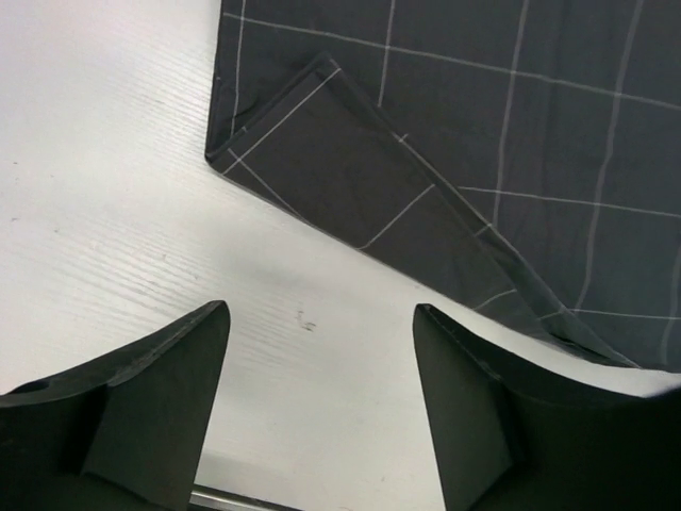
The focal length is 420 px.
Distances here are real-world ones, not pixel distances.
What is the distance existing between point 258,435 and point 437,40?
303 millimetres

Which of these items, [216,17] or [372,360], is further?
[372,360]

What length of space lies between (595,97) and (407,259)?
7.59 inches

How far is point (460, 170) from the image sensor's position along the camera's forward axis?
29.5cm

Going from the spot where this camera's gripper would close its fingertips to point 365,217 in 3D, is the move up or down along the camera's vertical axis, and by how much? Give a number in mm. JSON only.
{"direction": "up", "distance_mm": 47}

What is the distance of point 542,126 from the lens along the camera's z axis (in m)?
0.30

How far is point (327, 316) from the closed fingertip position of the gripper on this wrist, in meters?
0.15

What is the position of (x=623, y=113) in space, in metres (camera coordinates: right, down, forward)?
(0.223, -0.116, 0.319)

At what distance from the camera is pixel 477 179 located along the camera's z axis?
29.9cm

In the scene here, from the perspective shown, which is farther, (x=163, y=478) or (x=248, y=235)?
(x=248, y=235)

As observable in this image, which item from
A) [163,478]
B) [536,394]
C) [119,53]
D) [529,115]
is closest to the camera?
[536,394]

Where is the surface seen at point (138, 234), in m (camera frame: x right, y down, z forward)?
(-0.125, -0.017, 0.262)

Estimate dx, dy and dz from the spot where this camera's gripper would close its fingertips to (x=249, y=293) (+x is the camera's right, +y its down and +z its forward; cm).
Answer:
(-5.3, 0.4, 13.4)

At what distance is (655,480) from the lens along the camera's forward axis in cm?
4.3

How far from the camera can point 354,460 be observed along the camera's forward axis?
0.32m

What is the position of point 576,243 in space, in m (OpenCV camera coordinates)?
(0.190, -0.015, 0.326)

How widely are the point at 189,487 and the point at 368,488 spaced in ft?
0.83

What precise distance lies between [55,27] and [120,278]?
150 mm

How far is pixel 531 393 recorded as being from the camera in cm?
6.7

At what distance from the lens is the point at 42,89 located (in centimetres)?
23.9

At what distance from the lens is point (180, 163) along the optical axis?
261 mm

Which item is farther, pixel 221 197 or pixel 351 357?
pixel 351 357

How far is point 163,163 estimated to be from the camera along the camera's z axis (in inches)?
10.19

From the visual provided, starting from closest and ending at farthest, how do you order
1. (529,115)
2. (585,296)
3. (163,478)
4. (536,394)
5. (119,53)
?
(536,394), (163,478), (119,53), (529,115), (585,296)

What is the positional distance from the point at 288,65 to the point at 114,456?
24.4cm

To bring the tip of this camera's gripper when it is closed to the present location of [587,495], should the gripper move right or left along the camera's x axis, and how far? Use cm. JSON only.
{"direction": "right", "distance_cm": 3.8}

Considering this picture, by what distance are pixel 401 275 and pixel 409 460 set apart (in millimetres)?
152
